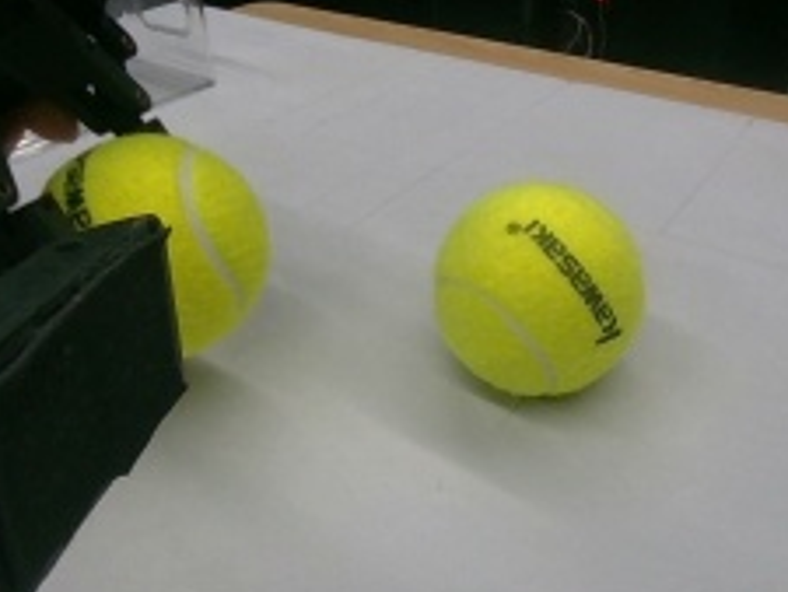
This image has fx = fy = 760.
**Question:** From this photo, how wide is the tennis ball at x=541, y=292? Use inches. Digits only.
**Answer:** 2.4

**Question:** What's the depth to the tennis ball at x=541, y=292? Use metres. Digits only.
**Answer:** 0.210

